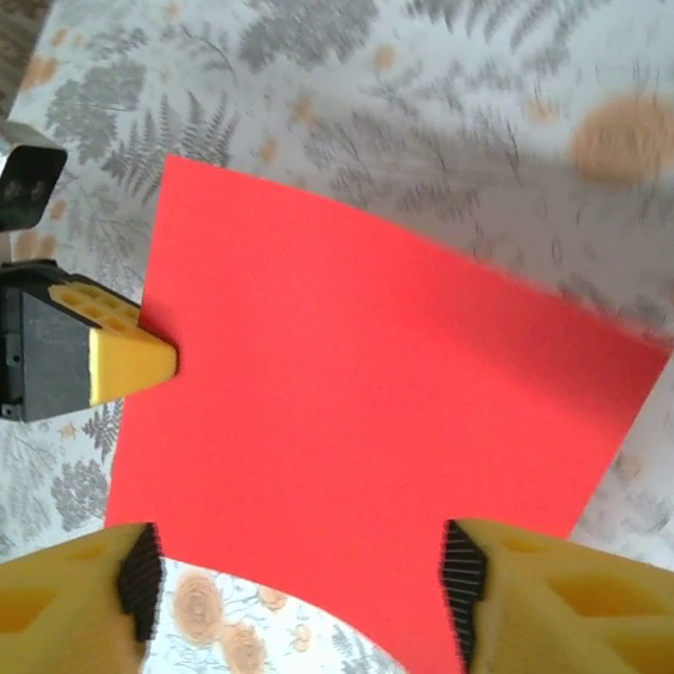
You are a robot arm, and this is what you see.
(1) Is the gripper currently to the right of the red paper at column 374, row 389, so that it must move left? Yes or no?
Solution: no
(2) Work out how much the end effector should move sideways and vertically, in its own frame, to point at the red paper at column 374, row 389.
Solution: 3.2 centimeters to the right / 4.3 centimeters down
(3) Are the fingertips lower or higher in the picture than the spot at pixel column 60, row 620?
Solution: higher
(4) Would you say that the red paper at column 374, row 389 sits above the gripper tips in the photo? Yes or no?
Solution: yes
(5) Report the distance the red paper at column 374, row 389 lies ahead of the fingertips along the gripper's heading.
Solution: 12.4 centimeters
